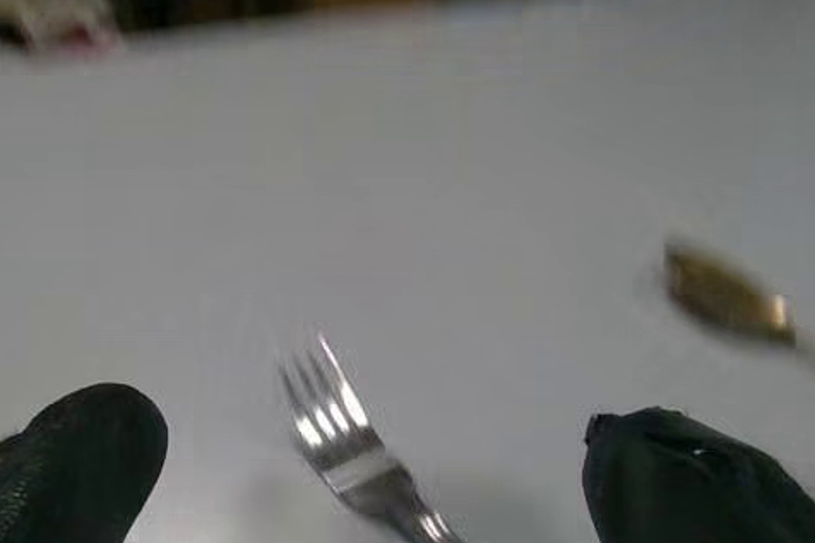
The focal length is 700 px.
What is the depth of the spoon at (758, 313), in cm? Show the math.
Physical span: about 2.0 cm
Edge pixels: (743, 337), (773, 291)
Span in pixels = sqrt((773 - 743)^2 + (337 - 291)^2) = 55 px
Distance from the camera = focal length * physical span / span in pixels = 700 * 2.0 / 55 = 25.5 cm
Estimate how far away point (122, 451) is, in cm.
9.0
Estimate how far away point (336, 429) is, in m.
0.242
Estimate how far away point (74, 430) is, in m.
0.081
